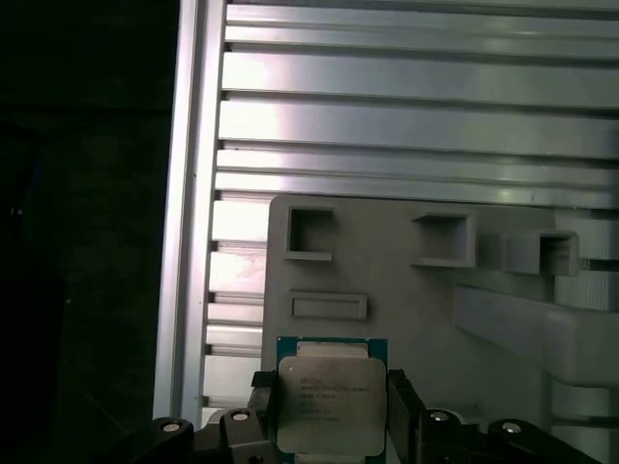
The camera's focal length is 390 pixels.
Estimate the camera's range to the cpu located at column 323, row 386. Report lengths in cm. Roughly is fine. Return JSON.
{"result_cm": 15}
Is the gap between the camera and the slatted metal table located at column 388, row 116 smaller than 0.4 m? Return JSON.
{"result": true}
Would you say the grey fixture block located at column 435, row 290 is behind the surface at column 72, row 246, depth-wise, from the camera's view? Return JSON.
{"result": false}
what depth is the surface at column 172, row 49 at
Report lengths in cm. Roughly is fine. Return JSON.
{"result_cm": 115}
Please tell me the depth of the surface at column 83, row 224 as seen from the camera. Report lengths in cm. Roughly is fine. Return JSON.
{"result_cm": 114}
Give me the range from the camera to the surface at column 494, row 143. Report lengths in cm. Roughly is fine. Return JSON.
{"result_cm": 30}
